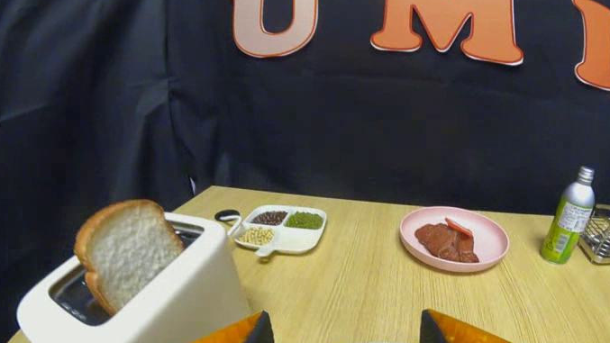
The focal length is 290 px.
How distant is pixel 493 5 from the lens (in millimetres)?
471

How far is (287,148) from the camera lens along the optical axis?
0.849m

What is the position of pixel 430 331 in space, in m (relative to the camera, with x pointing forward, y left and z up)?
(0.109, -0.056, -0.086)

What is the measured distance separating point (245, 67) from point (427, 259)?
74.0cm

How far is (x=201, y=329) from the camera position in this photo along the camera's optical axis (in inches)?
7.61

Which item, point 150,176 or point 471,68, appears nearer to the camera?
point 471,68

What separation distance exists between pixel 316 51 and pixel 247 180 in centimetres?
51.8

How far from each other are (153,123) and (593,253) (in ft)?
3.868

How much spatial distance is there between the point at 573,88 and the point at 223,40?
97.4cm

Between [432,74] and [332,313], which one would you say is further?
[432,74]

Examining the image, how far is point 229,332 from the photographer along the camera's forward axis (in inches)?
4.44

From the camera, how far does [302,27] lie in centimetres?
68.9

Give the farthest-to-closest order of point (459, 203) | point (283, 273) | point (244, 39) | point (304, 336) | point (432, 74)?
1. point (244, 39)
2. point (459, 203)
3. point (432, 74)
4. point (283, 273)
5. point (304, 336)

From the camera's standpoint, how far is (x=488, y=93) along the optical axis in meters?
0.567

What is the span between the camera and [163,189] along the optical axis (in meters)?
0.891

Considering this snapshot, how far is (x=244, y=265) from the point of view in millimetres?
440

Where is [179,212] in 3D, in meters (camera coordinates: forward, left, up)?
(0.631, 0.290, -0.102)
